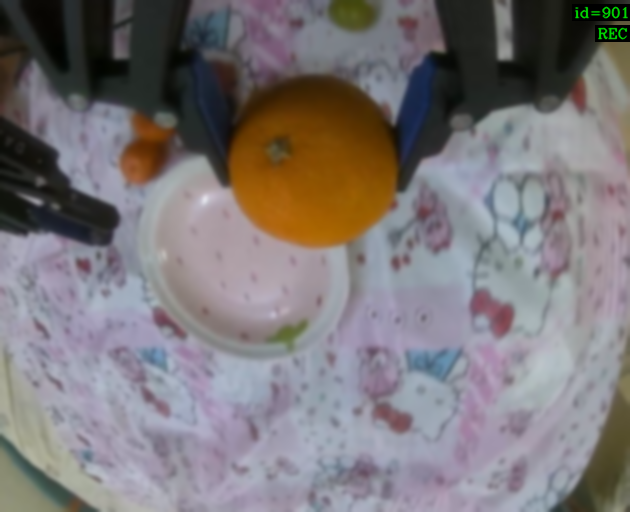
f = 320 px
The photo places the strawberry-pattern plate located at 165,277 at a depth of 0.292 m.
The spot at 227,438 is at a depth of 0.377 m.
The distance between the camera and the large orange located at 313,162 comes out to 0.087 m.
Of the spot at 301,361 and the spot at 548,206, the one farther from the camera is the spot at 301,361.
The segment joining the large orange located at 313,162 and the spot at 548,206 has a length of 0.207 m.
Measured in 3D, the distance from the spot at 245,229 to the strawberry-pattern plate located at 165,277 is 0.102 m.
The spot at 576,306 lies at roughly 0.207 m from the camera.
